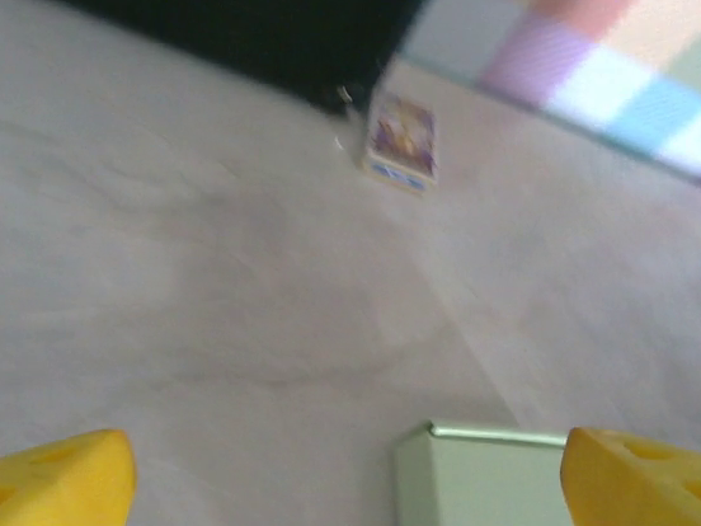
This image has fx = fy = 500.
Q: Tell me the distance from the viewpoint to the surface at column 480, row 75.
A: 0.545 metres
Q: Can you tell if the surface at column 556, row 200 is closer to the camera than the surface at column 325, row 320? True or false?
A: false
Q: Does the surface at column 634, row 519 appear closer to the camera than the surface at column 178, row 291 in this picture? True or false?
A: true
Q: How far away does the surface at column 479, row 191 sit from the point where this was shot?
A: 0.435 metres
